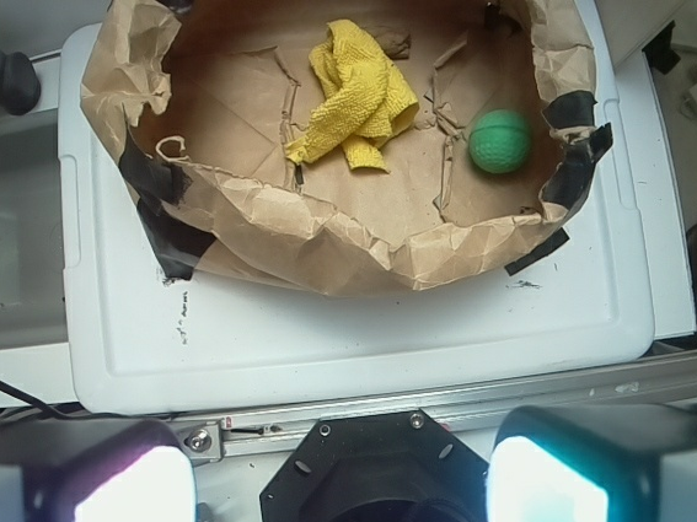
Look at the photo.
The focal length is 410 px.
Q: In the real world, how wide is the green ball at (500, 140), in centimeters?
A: 3.9 cm.
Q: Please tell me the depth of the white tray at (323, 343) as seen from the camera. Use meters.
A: 0.275 m.
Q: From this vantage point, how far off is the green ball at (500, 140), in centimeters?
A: 25.1 cm.
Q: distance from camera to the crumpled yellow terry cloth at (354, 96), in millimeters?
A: 239 mm.
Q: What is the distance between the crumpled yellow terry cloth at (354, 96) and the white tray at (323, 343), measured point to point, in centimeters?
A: 15.6 cm.
